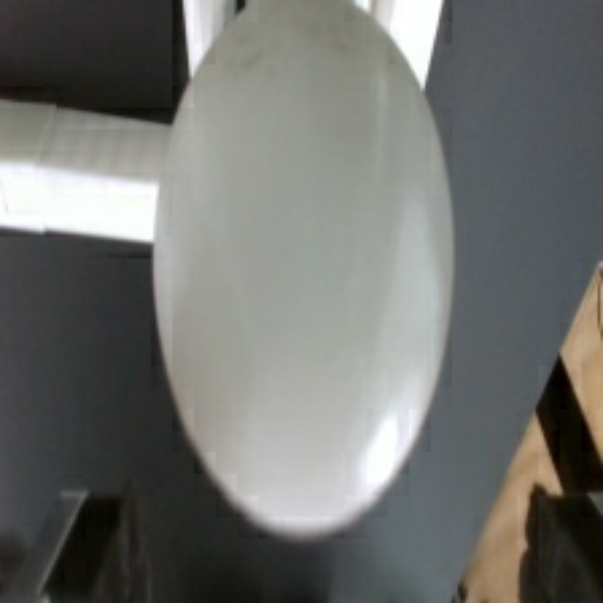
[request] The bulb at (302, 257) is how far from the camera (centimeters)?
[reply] 6.7 centimeters.
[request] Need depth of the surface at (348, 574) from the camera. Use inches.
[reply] 15.9 inches.
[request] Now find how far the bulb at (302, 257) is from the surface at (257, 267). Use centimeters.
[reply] 0.7 centimeters.
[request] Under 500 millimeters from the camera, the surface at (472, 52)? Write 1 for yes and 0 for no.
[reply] 1
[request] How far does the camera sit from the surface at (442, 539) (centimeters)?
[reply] 39.7 centimeters.
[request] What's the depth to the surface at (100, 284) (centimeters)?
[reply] 25.0 centimeters.
